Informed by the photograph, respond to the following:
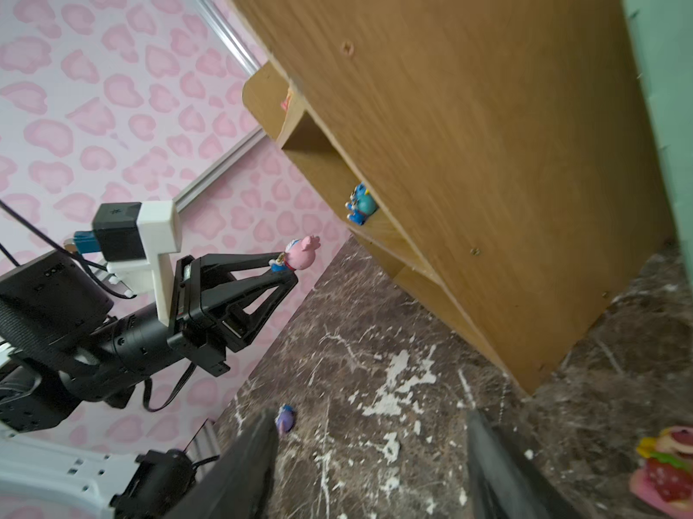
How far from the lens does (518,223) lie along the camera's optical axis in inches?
8.74

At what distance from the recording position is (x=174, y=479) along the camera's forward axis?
432 millimetres

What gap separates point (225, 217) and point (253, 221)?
73 millimetres

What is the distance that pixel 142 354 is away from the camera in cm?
26.6

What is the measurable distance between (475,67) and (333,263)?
0.739 meters

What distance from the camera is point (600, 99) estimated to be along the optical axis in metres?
0.213

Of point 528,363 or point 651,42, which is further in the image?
point 528,363

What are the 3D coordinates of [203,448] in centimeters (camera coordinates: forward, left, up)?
(68.1, 31.8, -39.7)

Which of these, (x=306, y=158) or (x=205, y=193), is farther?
(x=205, y=193)

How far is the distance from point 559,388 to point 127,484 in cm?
53.4

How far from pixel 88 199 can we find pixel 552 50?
0.852 m

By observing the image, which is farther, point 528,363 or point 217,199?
point 217,199

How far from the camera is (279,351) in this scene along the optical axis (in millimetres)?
749

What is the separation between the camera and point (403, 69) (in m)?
0.172

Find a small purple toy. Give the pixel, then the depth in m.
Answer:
(285, 418), 0.506 m

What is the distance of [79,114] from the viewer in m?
0.677

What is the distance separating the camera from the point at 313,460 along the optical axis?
42.6cm

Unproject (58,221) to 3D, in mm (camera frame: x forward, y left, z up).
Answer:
(653, 592, 73)
